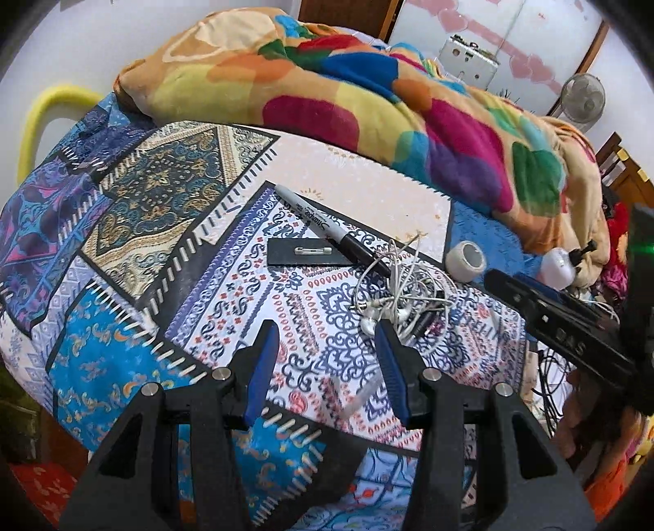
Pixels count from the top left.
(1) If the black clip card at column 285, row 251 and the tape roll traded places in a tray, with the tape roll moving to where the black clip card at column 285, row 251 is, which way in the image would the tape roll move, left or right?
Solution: left
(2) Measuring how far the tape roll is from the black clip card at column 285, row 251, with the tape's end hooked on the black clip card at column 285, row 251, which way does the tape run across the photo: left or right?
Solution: right
